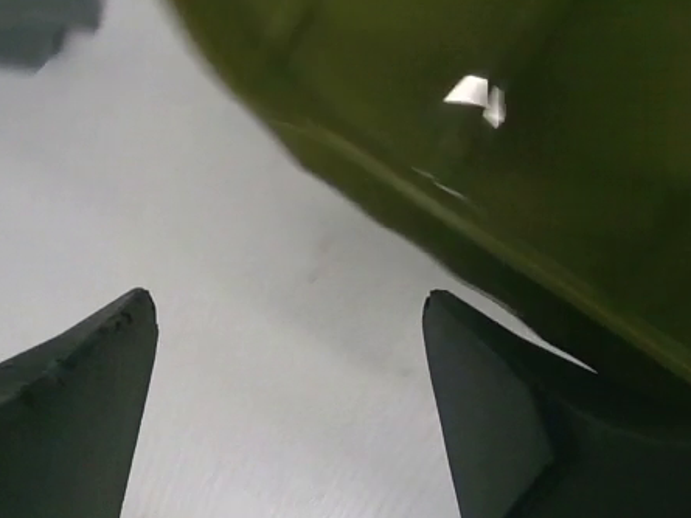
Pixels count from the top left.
how far apart the point at column 210, row 341 and the point at column 659, row 221
(Unit: millimetres) Number only. 189
Which is farther away in this picture, the point at column 659, row 221 or the point at column 263, row 309? point at column 263, row 309
Is the point at column 278, row 435 more distant from the camera than 200 millimeters? Yes
Looking at this photo, what's the depth of the point at column 306, row 386 in millimetres? Number only. 269
How far back from the lens is the point at column 434, row 317 in millimetres? Number only. 145
Work out how far the point at column 210, row 341 is from the camera's viewpoint. (Unit: millimetres) Number only. 280
